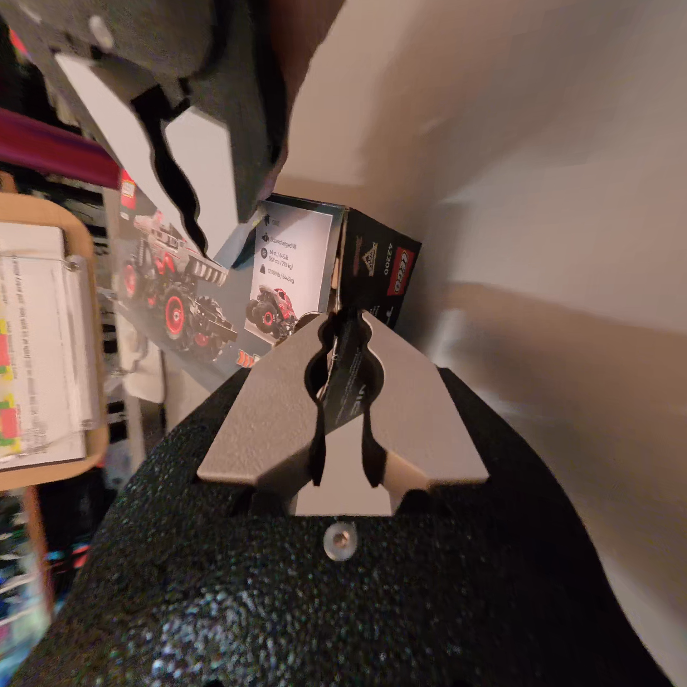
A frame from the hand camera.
Estimate the camera's range to the surface at column 7, row 302.
a. 19.4 centimetres
b. 32.2 centimetres
c. 7.0 centimetres
d. 11.7 centimetres
=> b. 32.2 centimetres
Camera distance of the surface at column 453, row 392?
a. 8.7 centimetres
b. 5.6 centimetres
=> a. 8.7 centimetres
Report the depth value at the surface at column 160, row 236.
a. 39.9 centimetres
b. 22.8 centimetres
=> b. 22.8 centimetres
Estimate how far from the lens the surface at column 400, row 239 is.
a. 17.1 centimetres
b. 9.9 centimetres
=> a. 17.1 centimetres
Work out how far the surface at column 604, row 17 is from the camera's viewpoint.
a. 13.6 centimetres
b. 26.7 centimetres
c. 3.5 centimetres
d. 6.9 centimetres
=> a. 13.6 centimetres
From where this photo was taken, how far away is the surface at column 326, row 491?
a. 15.4 centimetres
b. 49.9 centimetres
c. 27.7 centimetres
d. 8.5 centimetres
=> c. 27.7 centimetres
please estimate depth for the surface at column 351, row 481
a. 25.7 centimetres
b. 70.8 centimetres
c. 42.7 centimetres
d. 117.4 centimetres
=> a. 25.7 centimetres
